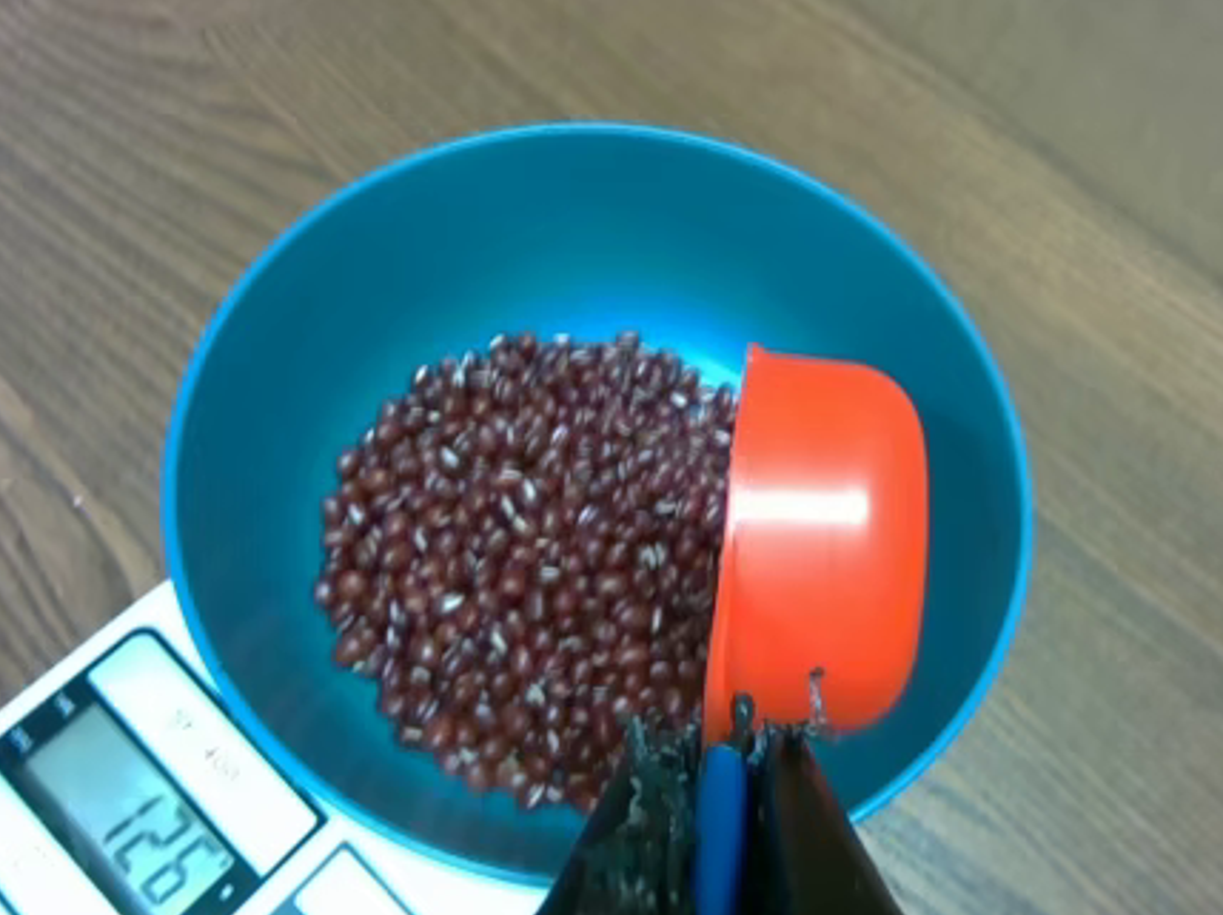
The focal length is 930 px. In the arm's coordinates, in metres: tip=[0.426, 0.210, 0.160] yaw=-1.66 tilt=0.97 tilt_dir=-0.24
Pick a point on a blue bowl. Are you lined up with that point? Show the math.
Blue bowl: at (585, 229)
Where the gripper would land, going straight down: (601, 895)
Gap right in the picture ≈ -0.023 m
Gap up in the picture ≈ 0.150 m
Picture right, in the arm's axes = (cos(yaw), sin(yaw)) = (cos(-1.66), sin(-1.66)) = (-0.089, -0.996)
Picture up, in the arm's axes = (-sin(yaw), cos(yaw)) = (0.996, -0.089)
Move = gap right × picture right + gap up × picture up = -0.023 × (-0.089, -0.996) + 0.150 × (0.996, -0.089) = (0.151, 0.010) m
New position = tip + move = (0.426, 0.210) + (0.151, 0.010) = (0.577, 0.220) m
Distance to move = √(0.151² + 0.010²) = 0.151 m
Lined up (within 0.02 m)? 0.151 ≥ 0.02, so no
